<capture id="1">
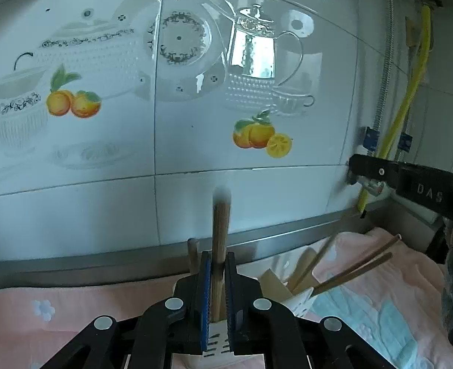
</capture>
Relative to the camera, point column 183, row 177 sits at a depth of 29cm.
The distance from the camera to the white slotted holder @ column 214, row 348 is 21cm.
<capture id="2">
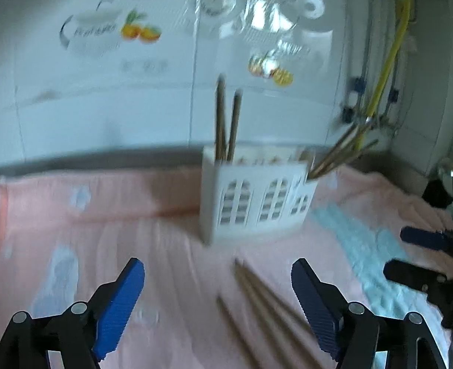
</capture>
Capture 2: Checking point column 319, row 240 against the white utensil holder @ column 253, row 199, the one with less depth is the white utensil holder @ column 253, row 199.
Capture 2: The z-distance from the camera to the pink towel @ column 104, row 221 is 36cm.
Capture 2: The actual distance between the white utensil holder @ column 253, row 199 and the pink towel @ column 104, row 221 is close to 26cm.
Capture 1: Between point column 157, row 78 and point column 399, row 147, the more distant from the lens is point column 399, row 147.
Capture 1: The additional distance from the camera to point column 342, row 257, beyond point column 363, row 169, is 28cm.
